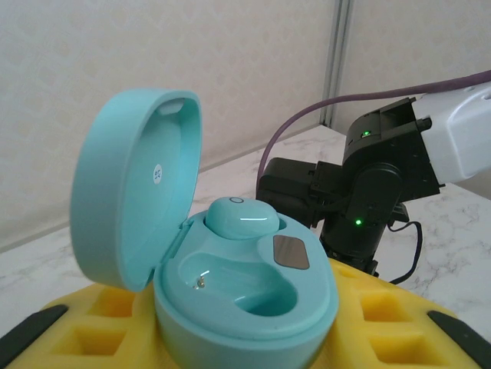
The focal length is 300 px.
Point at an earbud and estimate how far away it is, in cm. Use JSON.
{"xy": [235, 218], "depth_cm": 7.9}
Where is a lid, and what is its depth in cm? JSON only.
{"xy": [135, 178], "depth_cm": 6.8}
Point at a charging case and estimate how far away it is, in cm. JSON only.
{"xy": [251, 303], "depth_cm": 6.4}
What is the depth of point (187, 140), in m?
0.093
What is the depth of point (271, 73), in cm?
74.2
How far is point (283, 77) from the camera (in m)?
0.773
